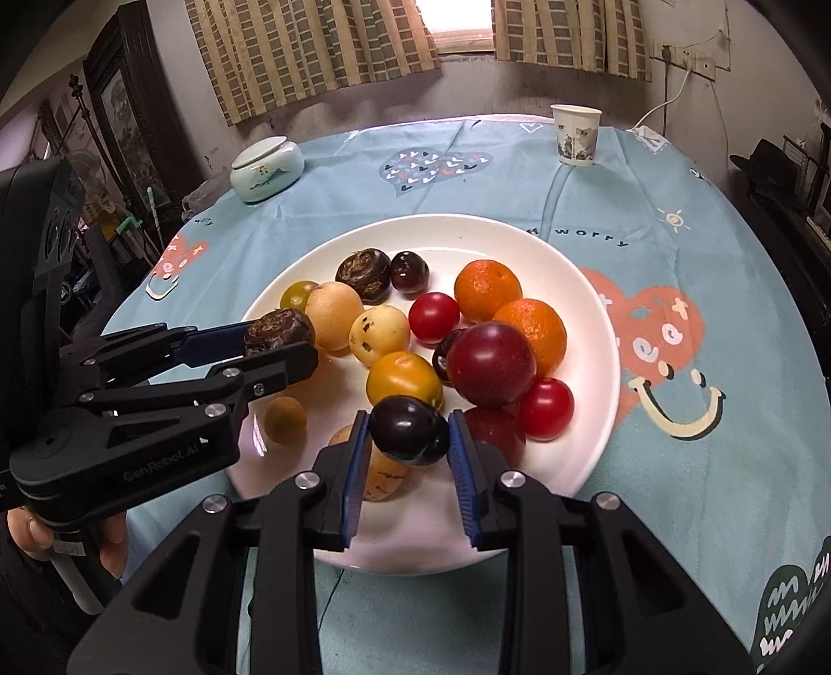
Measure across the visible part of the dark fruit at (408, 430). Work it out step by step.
True size ≈ 2.4 cm
Edges: (395, 461), (422, 401)
Apparent size = √((422 − 395)² + (461 − 401)²) = 66 px
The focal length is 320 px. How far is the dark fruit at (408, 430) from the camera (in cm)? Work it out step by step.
Depth = focal length × true size ÷ apparent size = 320 × 2.4 ÷ 66 = 11.6 cm
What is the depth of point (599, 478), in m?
0.140
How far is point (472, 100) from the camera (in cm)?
81.9
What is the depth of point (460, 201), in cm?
32.8
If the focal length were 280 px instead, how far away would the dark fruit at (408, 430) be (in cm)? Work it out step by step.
Depth = focal length × true size ÷ apparent size = 280 × 2.4 ÷ 66 = 10.2 cm
